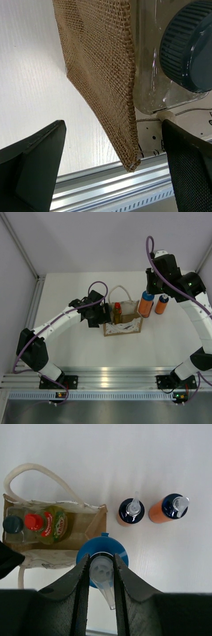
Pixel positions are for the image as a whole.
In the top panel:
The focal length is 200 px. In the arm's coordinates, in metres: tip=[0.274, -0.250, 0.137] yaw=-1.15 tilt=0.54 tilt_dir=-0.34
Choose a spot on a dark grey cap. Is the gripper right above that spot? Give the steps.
Dark grey cap: pixel (205, 45)
Going straight down, the gripper lands at: (111, 124)
Gap right in the image ≈ 0.012 m
Gap up in the image ≈ 0.070 m
Image right, in the arm's axes = (cos(yaw), sin(yaw)) = (cos(-1.15), sin(-1.15)) = (0.408, -0.913)
Image up, in the arm's axes = (-sin(yaw), cos(yaw)) = (0.913, 0.408)
Move = gap right × image right + gap up × image up = 0.012 × (0.408, -0.913) + 0.070 × (0.913, 0.408) = (0.069, 0.018) m
Target = tip + move = (0.274, -0.250) + (0.069, 0.018) = (0.343, -0.232) m
Distance to move = √(0.069² + 0.018²) = 0.071 m
Lined up (within 0.02 m)? 0.071 ≥ 0.02, so no
